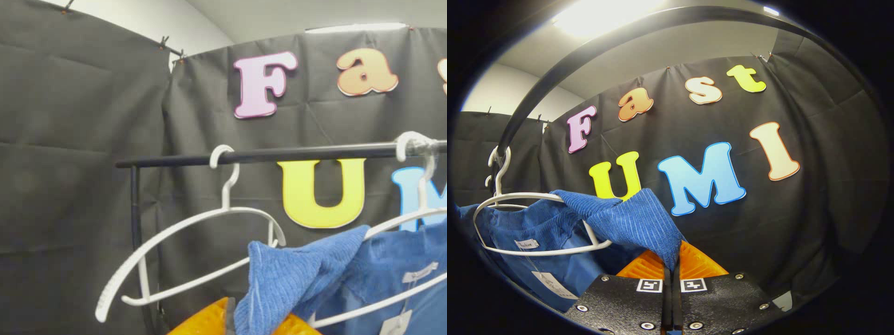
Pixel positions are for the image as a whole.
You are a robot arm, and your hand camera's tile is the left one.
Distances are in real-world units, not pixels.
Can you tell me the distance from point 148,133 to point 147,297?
926 mm

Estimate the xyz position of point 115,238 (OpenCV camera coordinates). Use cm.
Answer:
(-40.3, 29.9, 85.1)

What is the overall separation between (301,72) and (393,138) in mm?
485

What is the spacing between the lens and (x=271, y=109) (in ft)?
3.232

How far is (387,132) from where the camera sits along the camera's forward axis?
0.777 m

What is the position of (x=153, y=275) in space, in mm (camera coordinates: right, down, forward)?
(-291, 500, 929)

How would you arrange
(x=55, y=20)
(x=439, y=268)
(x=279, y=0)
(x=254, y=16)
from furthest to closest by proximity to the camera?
(x=254, y=16) → (x=279, y=0) → (x=55, y=20) → (x=439, y=268)

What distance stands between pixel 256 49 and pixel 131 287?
4.201ft

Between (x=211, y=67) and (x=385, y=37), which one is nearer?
(x=385, y=37)

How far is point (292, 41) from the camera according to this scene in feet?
3.329

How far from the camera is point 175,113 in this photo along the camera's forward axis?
3.588ft

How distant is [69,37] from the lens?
82.8 centimetres

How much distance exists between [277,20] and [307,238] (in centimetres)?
256.4

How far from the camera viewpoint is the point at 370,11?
1815 millimetres

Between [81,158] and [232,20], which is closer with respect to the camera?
[81,158]

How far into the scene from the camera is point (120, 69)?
102.2cm

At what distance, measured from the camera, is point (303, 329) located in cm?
9.4
